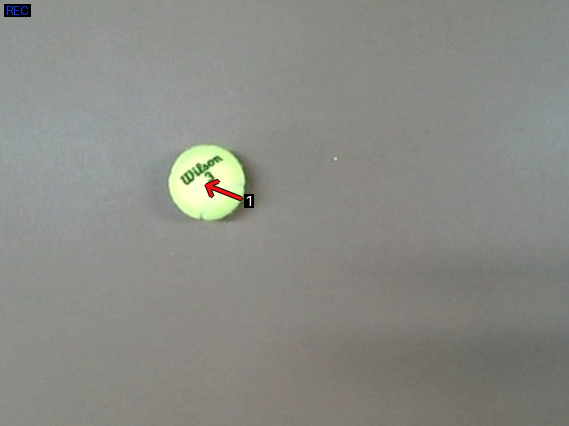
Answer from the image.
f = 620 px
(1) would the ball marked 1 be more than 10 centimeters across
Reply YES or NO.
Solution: NO.
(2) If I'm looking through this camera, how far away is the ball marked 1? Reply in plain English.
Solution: It's roughly 53.7 centimeters from the lens.
